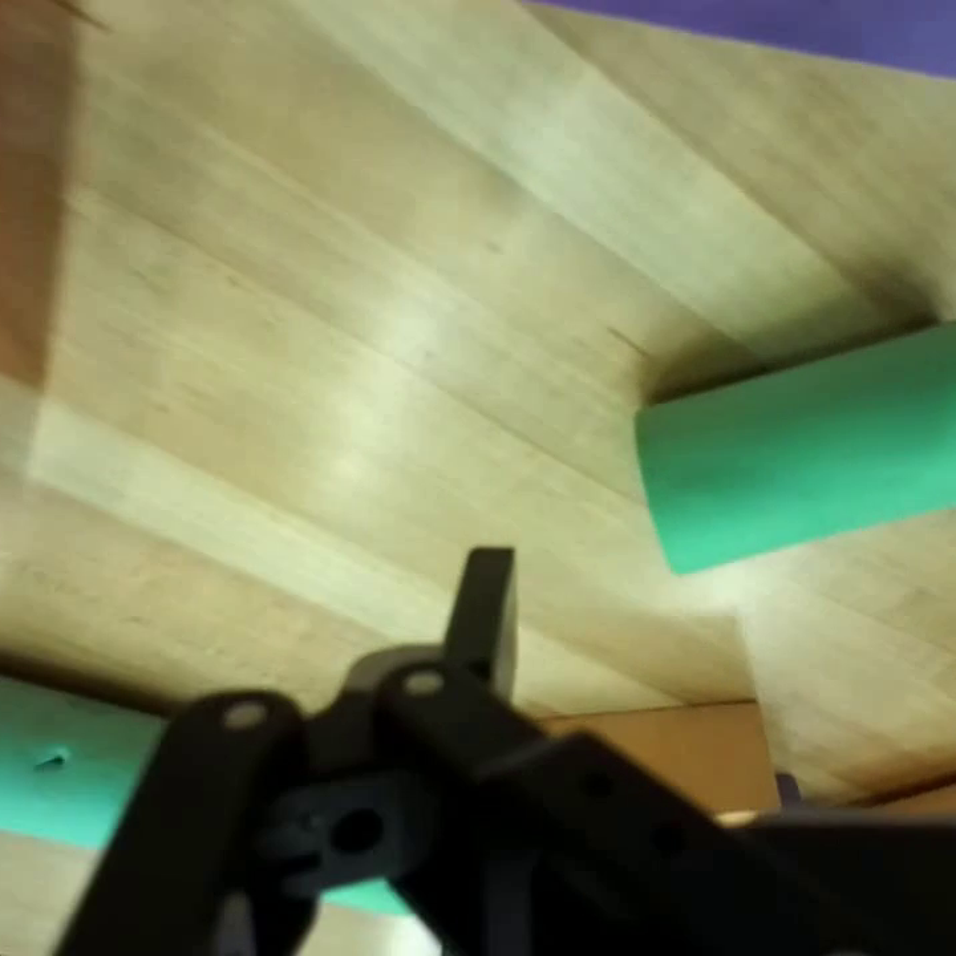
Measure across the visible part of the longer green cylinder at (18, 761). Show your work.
Real size ≈ 3.8 cm
Opposite edges: (0, 829), (38, 686)
Apparent size = sqrt((38 - 0)^2 + (829 - 686)^2) = 148 px
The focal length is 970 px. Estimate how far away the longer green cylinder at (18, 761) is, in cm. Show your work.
Distance from the camera = focal length * real size / apparent size = 970 * 3.8 / 148 = 24.9 cm
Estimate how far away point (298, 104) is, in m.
0.18
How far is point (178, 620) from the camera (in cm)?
26.8
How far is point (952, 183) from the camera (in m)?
0.20
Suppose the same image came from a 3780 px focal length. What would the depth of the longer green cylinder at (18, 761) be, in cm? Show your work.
Distance from the camera = focal length * real size / apparent size = 3780 * 3.8 / 148 = 97.1 cm
